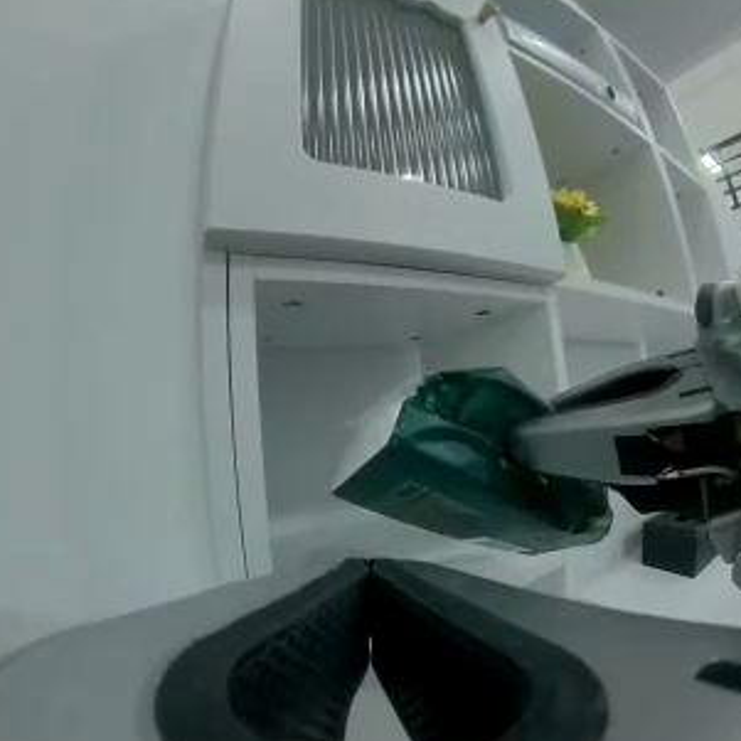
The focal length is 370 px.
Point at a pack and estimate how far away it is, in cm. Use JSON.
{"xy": [464, 468], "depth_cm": 17.4}
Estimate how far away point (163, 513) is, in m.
0.189
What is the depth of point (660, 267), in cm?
52.6
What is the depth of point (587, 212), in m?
0.410
